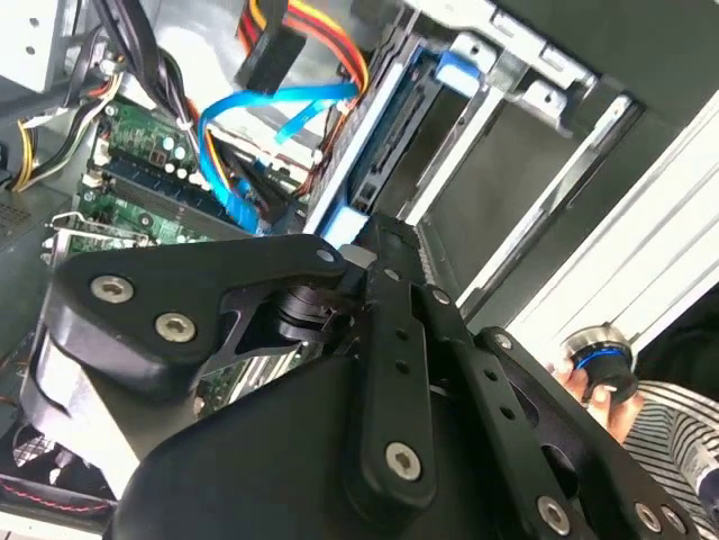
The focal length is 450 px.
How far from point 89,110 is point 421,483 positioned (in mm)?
333

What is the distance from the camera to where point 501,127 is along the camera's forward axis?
29.9 cm

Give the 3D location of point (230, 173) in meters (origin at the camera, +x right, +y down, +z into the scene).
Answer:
(-0.081, -0.061, 0.287)

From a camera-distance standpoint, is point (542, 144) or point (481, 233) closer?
point (542, 144)

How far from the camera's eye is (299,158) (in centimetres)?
33.5

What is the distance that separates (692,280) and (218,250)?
0.473 metres

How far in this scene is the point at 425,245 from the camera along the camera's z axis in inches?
12.80

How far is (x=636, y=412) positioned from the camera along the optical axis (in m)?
0.444

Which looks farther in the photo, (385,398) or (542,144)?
(542,144)

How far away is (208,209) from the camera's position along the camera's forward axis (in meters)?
0.326

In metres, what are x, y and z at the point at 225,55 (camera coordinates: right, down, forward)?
(-0.091, -0.147, 0.306)

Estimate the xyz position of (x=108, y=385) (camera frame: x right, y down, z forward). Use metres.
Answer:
(-0.037, 0.017, 0.066)

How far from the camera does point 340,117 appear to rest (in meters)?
0.255

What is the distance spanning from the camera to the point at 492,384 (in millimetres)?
91

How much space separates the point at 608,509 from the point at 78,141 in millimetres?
361

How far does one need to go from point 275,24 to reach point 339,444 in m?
0.124

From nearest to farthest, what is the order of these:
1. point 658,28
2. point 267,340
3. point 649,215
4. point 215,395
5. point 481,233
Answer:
point 267,340 < point 658,28 < point 481,233 < point 649,215 < point 215,395

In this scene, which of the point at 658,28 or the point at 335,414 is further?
the point at 658,28

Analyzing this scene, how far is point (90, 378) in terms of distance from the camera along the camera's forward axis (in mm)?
65

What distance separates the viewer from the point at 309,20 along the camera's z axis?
200 mm

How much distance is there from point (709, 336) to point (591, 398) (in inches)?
16.57

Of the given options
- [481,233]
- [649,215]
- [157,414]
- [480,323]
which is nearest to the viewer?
[157,414]
